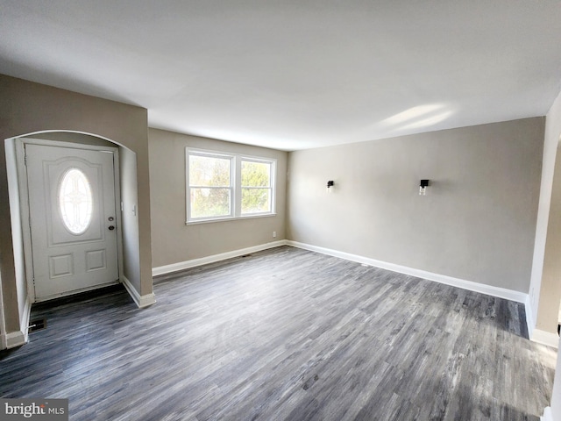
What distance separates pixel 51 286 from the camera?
127 inches

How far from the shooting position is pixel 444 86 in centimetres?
224

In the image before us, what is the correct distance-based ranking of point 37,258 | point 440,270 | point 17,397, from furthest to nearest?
point 440,270 > point 37,258 > point 17,397

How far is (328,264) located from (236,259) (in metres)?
1.97

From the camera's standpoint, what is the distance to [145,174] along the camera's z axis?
3.02 metres

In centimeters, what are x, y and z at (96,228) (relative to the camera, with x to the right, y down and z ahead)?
(-277, 27, 357)

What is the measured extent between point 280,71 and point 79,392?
9.80 ft

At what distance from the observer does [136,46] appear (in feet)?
5.54

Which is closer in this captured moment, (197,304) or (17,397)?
(17,397)

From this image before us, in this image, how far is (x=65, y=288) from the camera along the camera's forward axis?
334cm

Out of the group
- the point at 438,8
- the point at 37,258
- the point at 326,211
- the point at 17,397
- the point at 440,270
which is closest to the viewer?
the point at 438,8

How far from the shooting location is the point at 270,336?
2.51 meters

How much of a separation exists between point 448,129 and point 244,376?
4477mm

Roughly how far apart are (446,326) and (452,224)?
1.82 m

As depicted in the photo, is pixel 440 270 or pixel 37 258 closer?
pixel 37 258

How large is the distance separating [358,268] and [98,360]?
4.06 meters

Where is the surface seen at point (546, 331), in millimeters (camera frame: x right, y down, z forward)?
(2784, 1270, 2480)

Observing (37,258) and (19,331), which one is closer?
(19,331)

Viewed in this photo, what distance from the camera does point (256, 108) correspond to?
2.97 meters

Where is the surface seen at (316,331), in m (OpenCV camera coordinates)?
(0.39, 1.34, 2.63)

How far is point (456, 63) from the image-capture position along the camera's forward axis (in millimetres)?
1837

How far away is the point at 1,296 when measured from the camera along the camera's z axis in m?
2.18

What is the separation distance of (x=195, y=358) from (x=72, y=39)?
2.66m
